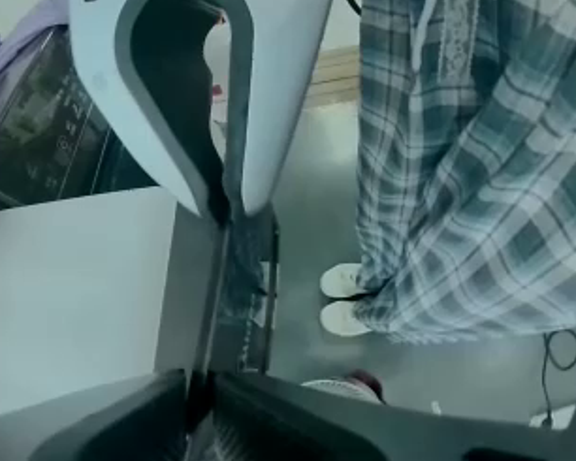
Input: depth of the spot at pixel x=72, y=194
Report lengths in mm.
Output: 257
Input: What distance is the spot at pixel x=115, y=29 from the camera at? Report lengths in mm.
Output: 74
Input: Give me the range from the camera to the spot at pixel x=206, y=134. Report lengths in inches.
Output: 4.5
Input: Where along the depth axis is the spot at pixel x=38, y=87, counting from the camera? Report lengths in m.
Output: 0.211
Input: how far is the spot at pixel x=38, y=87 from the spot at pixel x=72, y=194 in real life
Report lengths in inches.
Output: 5.2
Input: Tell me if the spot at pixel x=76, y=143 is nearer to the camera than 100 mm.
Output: No.
